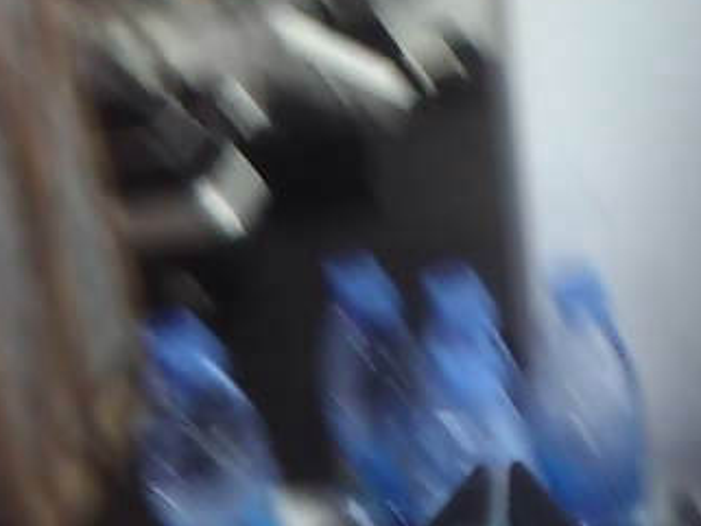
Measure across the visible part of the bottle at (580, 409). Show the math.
Real size ≈ 7.1 cm
Edges: (529, 413), (640, 405)
Size in the image = √((640 − 529)² + (413 − 405)²) = 111 px
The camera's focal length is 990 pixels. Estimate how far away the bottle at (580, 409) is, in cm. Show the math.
Distance = focal length × real size ÷ size in the image = 990 × 7.1 ÷ 111 = 63.3 cm
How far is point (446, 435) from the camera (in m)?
0.531
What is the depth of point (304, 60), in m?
3.316
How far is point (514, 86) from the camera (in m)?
0.600
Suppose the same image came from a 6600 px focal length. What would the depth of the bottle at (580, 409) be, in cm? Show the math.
Distance = focal length × real size ÷ size in the image = 6600 × 7.1 ÷ 111 = 422.2 cm
